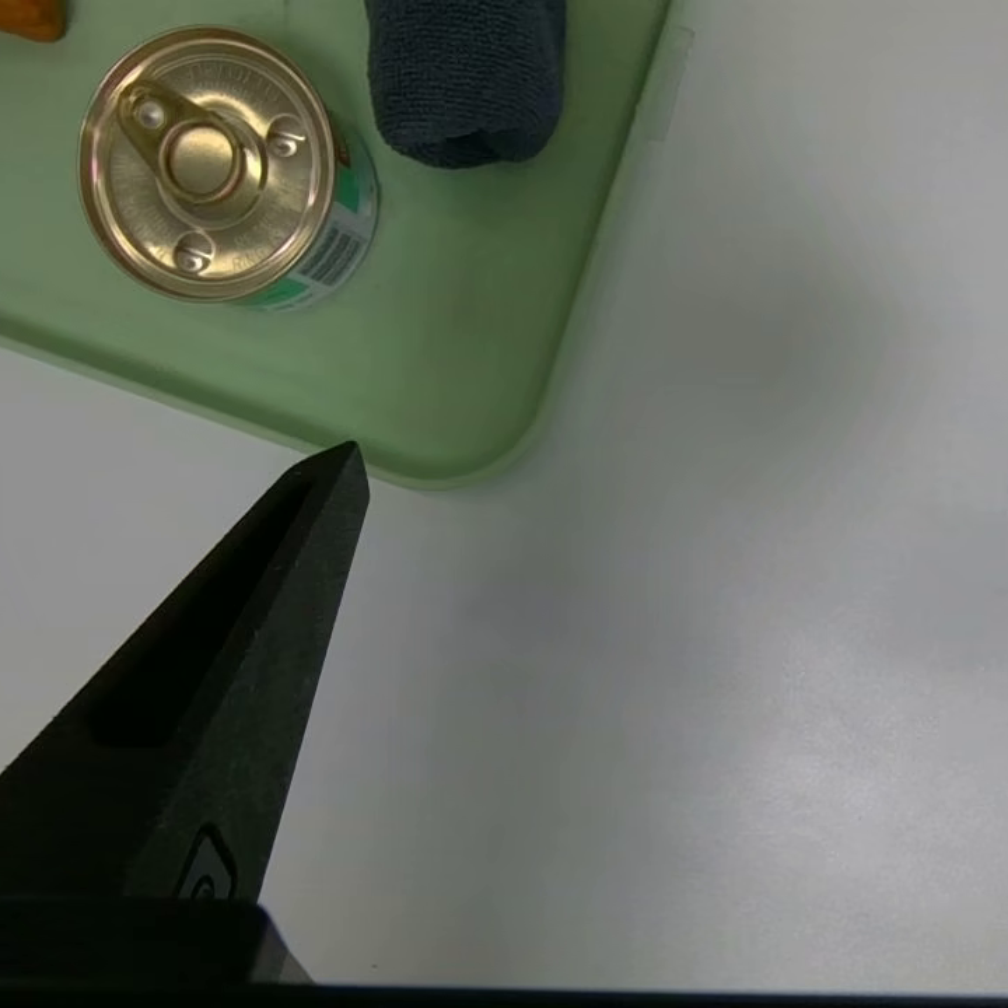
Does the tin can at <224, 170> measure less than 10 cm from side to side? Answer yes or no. Yes.
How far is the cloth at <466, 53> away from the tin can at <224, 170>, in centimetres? 6.8 cm.
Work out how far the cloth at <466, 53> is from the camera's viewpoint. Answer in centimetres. 20.0 cm.
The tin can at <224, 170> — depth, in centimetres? 22.0 cm.
